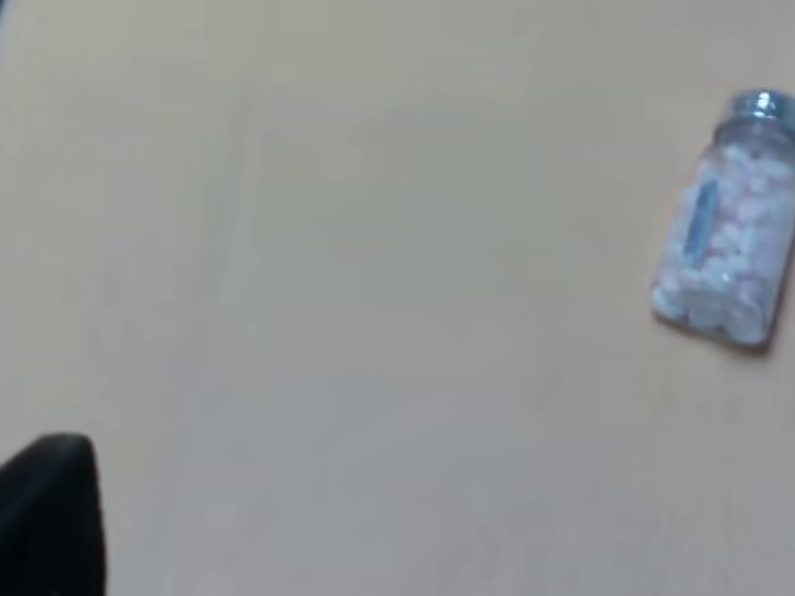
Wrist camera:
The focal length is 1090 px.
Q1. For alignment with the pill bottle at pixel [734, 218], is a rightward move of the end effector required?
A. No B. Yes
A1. B.

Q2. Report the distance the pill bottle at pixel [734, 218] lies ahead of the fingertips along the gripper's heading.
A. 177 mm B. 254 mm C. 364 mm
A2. B.

